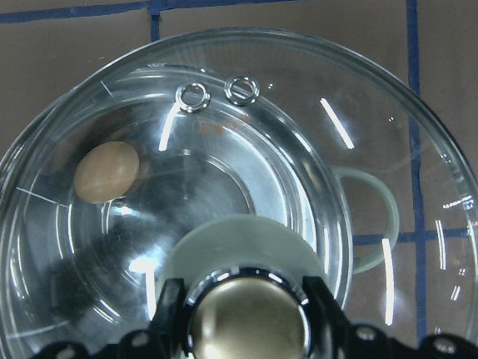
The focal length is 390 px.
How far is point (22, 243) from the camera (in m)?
0.20
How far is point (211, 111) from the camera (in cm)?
23.5
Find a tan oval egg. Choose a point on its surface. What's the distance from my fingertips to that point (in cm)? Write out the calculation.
Where the fingertips would meet: pixel (241, 298), depth ≈ 16.0 cm
Tan oval egg: pixel (107, 172), depth ≈ 24.1 cm
Ahead = object depth − fingertip depth = 24.1 − 16.0 = 8.1 cm
Right of the fingertips ≈ -7.8 cm
Down from the fingertips ≈ -5.0 cm
Straight-line distance = √(ahead² + right² + down²) = √(8.1² + (-7.8)² + (-5.0)²) = 12.3 cm
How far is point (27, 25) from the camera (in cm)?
37.2
